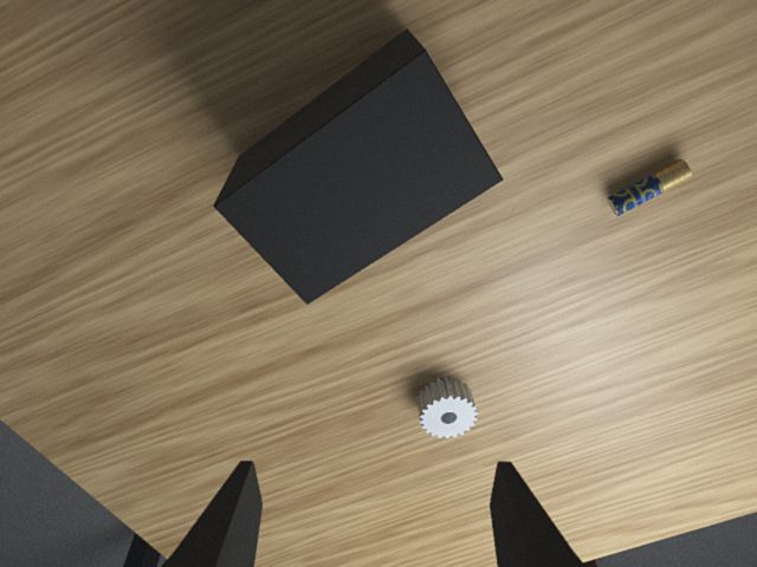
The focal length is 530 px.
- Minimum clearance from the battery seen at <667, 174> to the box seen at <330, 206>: 10.4 cm
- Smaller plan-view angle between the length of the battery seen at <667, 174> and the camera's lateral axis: 32°
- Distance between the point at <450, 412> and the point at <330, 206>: 24.4 cm
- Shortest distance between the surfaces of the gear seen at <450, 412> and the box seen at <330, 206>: 15.8 cm
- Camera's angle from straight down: 32°
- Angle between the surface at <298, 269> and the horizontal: 0°
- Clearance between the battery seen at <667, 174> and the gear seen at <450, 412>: 17.5 cm
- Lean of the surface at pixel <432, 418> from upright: 90°
